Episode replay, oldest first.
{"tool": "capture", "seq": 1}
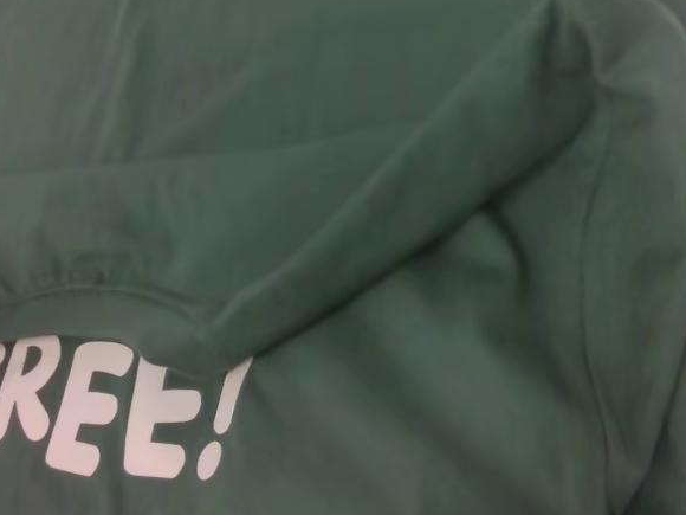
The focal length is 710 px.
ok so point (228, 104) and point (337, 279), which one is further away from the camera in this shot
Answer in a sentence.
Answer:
Depth comparison of point (228, 104) and point (337, 279): the farther is point (228, 104).
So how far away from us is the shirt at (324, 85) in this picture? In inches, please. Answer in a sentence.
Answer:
Looking through the camera, the shirt at (324, 85) is about 11.9 inches away.
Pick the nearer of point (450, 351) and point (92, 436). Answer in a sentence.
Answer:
Between point (450, 351) and point (92, 436), the one more in the foreground is point (450, 351).
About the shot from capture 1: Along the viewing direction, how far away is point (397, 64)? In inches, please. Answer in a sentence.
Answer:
Point (397, 64) has a depth from the camera of 11.4 inches.
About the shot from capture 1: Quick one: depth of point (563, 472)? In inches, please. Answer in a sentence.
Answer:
The camera depth at point (563, 472) is 8.1 inches.
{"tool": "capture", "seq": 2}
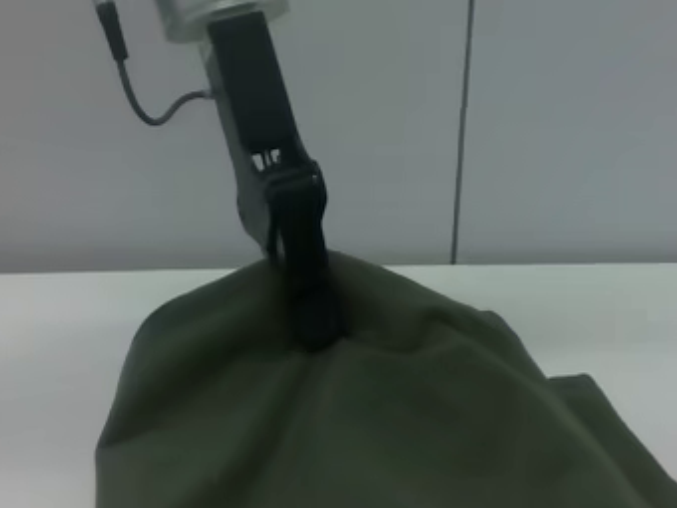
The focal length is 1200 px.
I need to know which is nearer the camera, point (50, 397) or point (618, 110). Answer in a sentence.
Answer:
In the depth comparison of point (50, 397) and point (618, 110), the closer one is point (50, 397).
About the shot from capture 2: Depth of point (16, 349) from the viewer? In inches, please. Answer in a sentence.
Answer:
Point (16, 349) has a depth from the camera of 24.5 inches.
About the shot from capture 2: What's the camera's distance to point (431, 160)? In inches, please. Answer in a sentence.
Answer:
The camera depth at point (431, 160) is 31.3 inches.
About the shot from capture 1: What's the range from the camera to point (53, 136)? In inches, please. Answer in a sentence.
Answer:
Point (53, 136) sits 14.7 inches from the camera.
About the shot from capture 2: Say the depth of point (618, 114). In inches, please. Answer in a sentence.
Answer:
The camera sees point (618, 114) at a depth of 31.8 inches.
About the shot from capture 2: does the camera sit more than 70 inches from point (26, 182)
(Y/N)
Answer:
N
